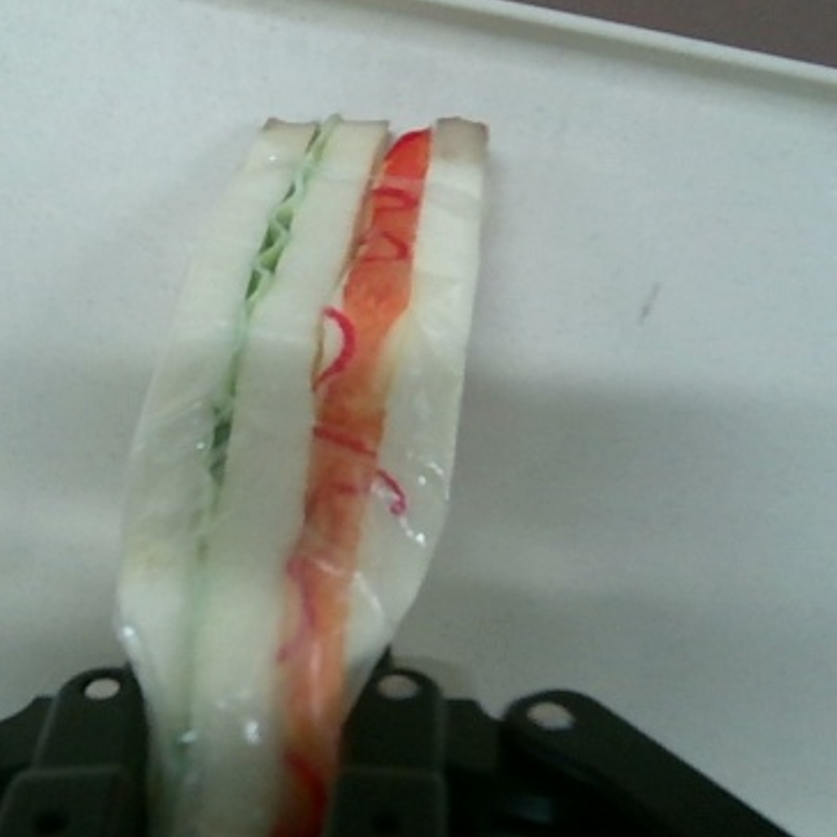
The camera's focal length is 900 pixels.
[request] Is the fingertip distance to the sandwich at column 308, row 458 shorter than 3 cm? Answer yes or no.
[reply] No.
